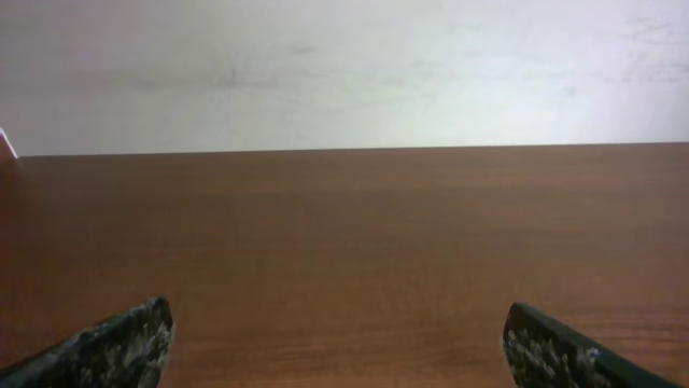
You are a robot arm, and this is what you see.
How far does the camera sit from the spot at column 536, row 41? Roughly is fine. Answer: 55 centimeters
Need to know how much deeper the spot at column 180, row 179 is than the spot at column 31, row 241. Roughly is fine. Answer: 13 centimeters
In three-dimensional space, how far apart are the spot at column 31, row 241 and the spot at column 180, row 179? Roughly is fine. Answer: 19 centimeters
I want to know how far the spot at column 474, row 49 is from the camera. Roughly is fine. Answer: 55 centimeters
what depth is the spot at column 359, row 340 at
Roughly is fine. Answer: 29 centimeters
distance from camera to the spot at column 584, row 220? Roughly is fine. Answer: 43 centimeters
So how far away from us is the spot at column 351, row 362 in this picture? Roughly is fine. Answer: 27 centimeters
